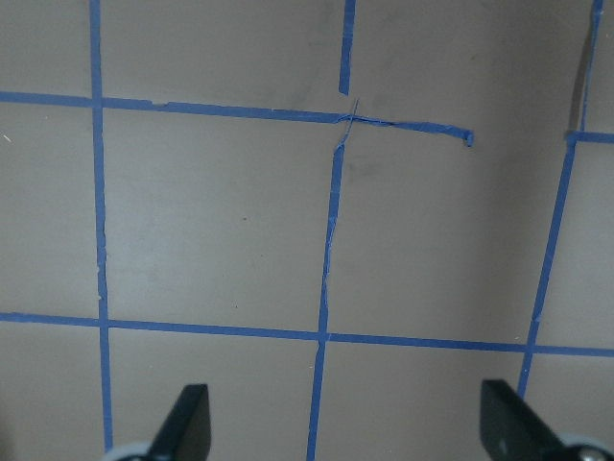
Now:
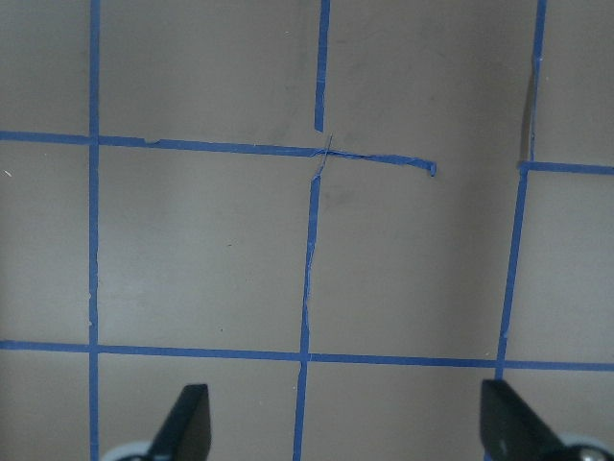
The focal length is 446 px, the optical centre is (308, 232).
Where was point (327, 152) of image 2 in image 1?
[352, 118]
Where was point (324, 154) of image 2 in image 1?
[349, 120]
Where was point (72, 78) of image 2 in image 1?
[71, 32]
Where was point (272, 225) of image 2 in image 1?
[291, 198]
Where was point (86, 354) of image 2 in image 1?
[97, 329]
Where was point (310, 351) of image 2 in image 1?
[328, 330]
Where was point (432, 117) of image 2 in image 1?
[471, 79]
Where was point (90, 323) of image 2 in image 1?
[100, 297]
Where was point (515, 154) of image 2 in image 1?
[563, 122]
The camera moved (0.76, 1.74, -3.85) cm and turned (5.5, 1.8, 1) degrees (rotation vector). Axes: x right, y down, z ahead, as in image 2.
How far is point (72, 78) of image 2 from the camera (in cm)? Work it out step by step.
In image 1: (71, 32)
Lens distortion: small
Without the rotation = (71, 32) rotated by (-5.5, -1.8, -1) degrees = (59, 83)
Shift in x = 59 − 72 = -13 px
Pixels from centre = 59 − 308 = -249 px
Depth = (focal length × move right − pixels from centre × move ahead) / shift = (446 × 0.76 − (-249) × (-3.85)) / (-13) = (338.96 − 958.65) / (-13) = -619.69 / (-13) = 47.7 cm
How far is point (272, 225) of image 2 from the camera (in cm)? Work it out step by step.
In image 1: (291, 198)
Lens distortion: small
Without the rotation = (291, 198) rotated by (-5.5, -1.8, -1) degrees = (277, 241)
Shift in y = 241 − 225 = 16 px
Pixels from centre = 241 − 232 = 9 px
Depth = (focal length × move down − pixels from centre × move ahead) / shift = (446 × 1.74 − 9 × (-3.85)) / 16 = (776.04 − (-34.65)) / 16 = 810.69 / 16 = 50.7 cm
